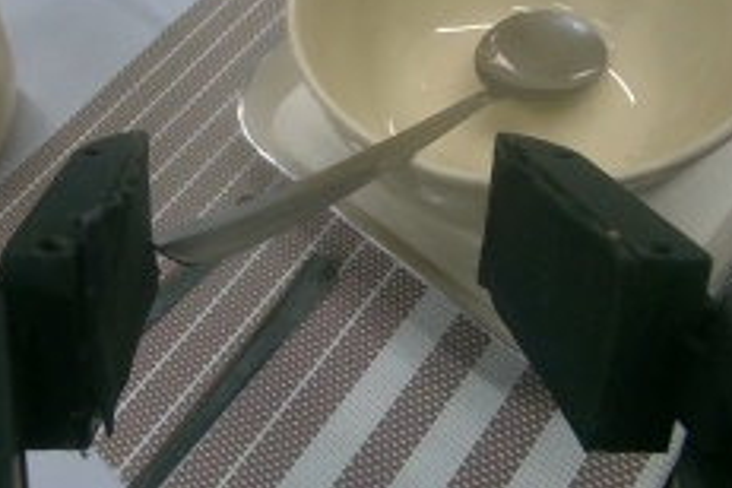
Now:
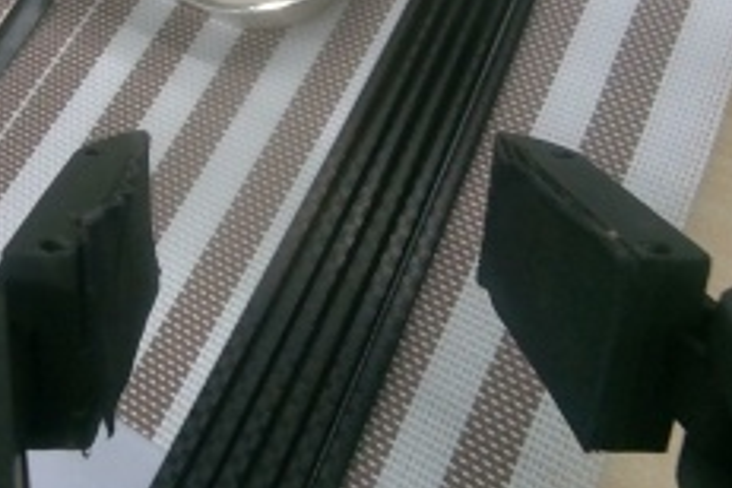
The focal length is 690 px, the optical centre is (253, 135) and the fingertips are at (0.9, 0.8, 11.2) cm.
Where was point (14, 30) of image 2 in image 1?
[295, 295]
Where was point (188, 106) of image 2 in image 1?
[474, 434]
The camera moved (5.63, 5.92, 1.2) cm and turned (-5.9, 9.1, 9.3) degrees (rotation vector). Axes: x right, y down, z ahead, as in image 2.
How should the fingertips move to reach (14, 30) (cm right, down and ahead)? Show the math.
Match in image 1: (295, 295)
Lens distortion: small
Corrected for the turn = (295, 295) rotated by (5.9, -9.1, -9.3) degrees = (205, 222)
Parallax in y = 222 - 30 = 192 px
Pixels from centre = 222 - 135 = 87 px
Depth = (focal length * move down - pixels from centre * move ahead) / parallax = (690 * 5.92 - 87 * 1.2) / 192 = (4084.8 - 104.4) / 192 = 3980.4 / 192 = 20.7 cm
Right of the camera = (x - centre x) * depth / focal length = (14 - 253) * 20.7 / 690 = -7.2 cm
Down from the camera = (y - centre y) * depth / focal length = (30 - 135) * 20.7 / 690 = -3.1 cm
Offset = (right, down, depth) - fingertips = (-7.2, -3.1, 20.7) - (0.9, 0.8, 11.2) = (-8.1, -3.9, 9.5) cm
Between the fingers? no
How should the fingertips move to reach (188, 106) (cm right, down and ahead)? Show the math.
Match in image 1: (474, 434)
Lens distortion: small
Corrected for the turn = (474, 434) rotated by (5.9, -9.1, -9.3) degrees = (389, 315)
Parallax in y = 315 - 106 = 209 px
Pixels from centre = 315 - 135 = 180 px
Depth = (focal length * move down - pixels from centre * move ahead) / parallax = (690 * 5.92 - 180 * 1.2) / 209 = (4084.8 - 216) / 209 = 3868.8 / 209 = 18.5 cm
Right of the camera = (x - centre x) * depth / focal length = (188 - 253) * 18.5 / 690 = -1.7 cm
Down from the camera = (y - centre y) * depth / focal length = (106 - 135) * 18.5 / 690 = -0.8 cm
Offset = (right, down, depth) - fingertips = (-1.7, -0.8, 18.5) - (0.9, 0.8, 11.2) = (-2.6, -1.6, 7.3) cm
Between the fingers? no
